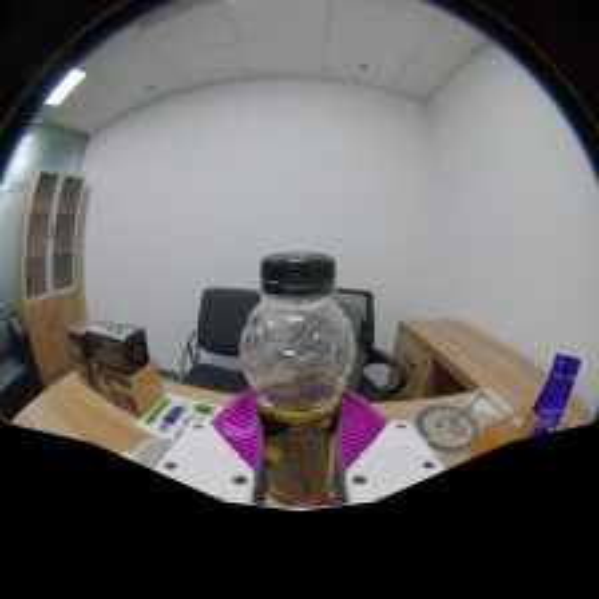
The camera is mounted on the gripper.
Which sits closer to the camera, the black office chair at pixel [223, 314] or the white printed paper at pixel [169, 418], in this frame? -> white printed paper
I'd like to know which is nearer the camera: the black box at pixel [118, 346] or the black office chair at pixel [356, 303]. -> black box
